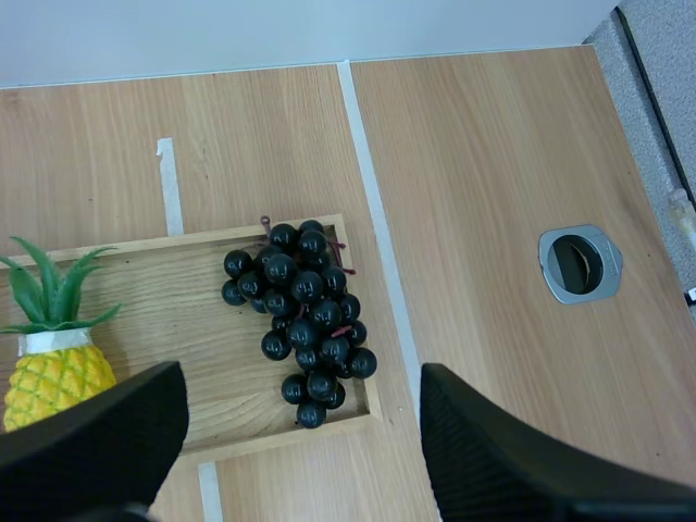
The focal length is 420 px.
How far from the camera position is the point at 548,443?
71 millimetres

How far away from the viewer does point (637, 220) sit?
1.304ft

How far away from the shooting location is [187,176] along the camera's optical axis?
1.129 feet

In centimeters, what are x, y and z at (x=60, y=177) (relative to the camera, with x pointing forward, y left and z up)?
(32.9, 22.9, 6.9)

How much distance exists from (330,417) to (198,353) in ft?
0.35

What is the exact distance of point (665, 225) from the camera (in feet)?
1.29

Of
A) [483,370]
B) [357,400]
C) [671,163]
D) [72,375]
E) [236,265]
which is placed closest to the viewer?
[72,375]

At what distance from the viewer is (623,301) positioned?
0.38 m

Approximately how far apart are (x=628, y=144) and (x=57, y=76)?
52.0 cm

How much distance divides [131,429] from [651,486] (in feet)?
0.31

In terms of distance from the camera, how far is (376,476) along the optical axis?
1.033 feet

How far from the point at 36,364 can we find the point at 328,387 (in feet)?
0.57

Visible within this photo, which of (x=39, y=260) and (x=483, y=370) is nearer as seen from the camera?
(x=39, y=260)

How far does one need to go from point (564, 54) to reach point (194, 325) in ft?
1.44

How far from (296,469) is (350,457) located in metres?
0.04

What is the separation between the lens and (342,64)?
38.8cm

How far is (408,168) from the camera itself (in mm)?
375

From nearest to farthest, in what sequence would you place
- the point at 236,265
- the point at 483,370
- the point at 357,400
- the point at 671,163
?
the point at 236,265, the point at 357,400, the point at 483,370, the point at 671,163

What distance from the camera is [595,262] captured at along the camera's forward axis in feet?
1.25

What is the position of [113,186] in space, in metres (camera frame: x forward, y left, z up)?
(0.334, 0.189, 0.063)

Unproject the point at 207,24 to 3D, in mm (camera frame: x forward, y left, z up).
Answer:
(317, 109, 183)

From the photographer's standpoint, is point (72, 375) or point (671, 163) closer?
point (72, 375)

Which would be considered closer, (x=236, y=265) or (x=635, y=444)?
(x=236, y=265)
